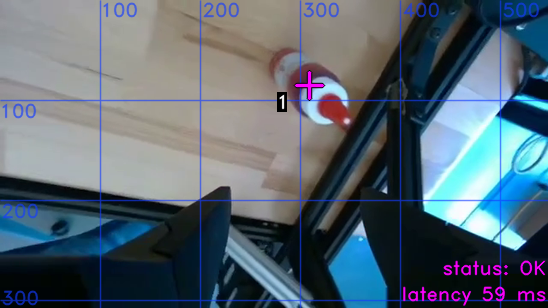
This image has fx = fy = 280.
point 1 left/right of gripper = right
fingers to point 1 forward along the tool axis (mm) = 82
